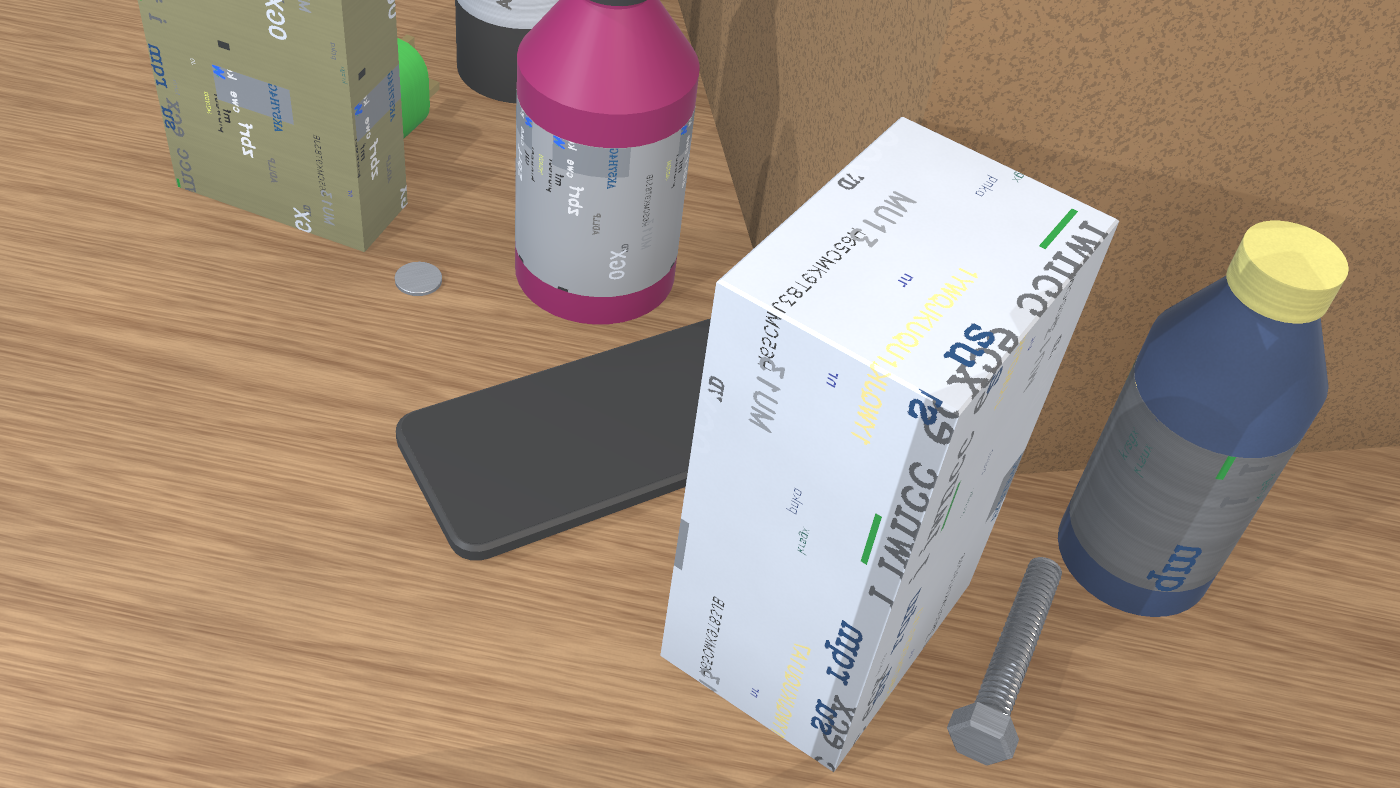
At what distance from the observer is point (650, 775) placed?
1.403 feet

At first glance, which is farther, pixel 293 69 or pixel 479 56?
pixel 479 56

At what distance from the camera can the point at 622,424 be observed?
513 millimetres

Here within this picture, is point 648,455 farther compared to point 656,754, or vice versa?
point 648,455

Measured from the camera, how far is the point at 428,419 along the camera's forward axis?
0.505 m

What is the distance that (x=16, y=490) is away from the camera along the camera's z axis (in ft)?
1.560

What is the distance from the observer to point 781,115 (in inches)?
21.33

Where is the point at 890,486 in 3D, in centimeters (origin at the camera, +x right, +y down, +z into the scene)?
(4.6, 2.2, 34.2)

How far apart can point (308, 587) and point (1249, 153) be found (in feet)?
1.070

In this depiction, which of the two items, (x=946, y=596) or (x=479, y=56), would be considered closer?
(x=946, y=596)

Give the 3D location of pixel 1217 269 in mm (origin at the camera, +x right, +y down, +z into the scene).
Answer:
(170, -41, 462)

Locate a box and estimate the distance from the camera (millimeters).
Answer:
(867, 426), 335 millimeters

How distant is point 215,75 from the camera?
0.536 m

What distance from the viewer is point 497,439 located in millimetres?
502

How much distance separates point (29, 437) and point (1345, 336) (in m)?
0.465

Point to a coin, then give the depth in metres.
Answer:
(418, 278), 0.563 metres

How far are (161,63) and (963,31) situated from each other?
12.82 inches

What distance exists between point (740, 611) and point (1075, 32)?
18.8 cm

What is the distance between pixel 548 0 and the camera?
2.027 feet
